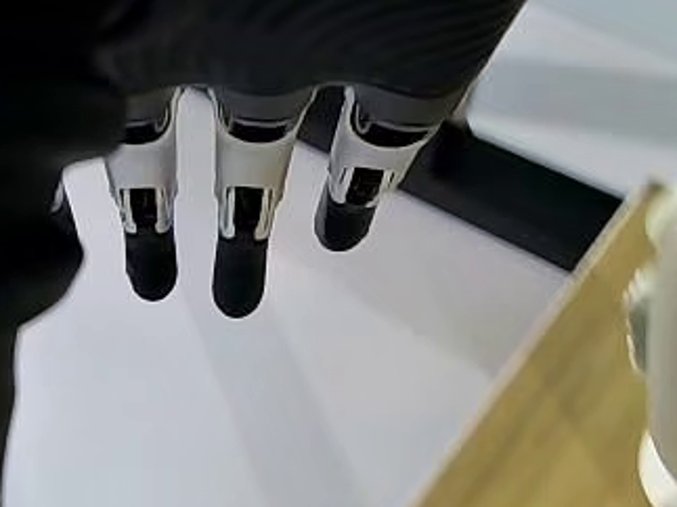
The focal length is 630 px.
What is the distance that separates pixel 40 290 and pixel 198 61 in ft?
0.103

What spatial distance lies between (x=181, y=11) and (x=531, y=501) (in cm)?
17.2

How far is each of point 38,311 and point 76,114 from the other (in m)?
0.018

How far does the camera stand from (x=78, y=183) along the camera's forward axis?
12.13 inches

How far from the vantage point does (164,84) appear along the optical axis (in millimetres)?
77

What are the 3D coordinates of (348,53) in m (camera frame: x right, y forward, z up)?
(0.001, 0.072, 0.021)

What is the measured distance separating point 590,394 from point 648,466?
0.110 feet

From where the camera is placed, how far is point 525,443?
0.635 ft

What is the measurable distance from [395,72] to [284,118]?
32mm

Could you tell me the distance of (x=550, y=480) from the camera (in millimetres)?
188

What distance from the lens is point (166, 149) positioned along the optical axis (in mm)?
125

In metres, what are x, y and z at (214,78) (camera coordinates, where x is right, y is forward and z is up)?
(-0.014, 0.074, 0.020)

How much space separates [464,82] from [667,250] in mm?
48

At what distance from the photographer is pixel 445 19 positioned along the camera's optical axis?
0.234 feet

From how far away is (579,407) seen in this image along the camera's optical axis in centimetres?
19.6

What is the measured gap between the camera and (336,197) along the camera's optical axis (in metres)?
0.153

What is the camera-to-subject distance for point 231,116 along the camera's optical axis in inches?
4.38

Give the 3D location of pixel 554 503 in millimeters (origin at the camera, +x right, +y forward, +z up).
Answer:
(58, 186, -70)
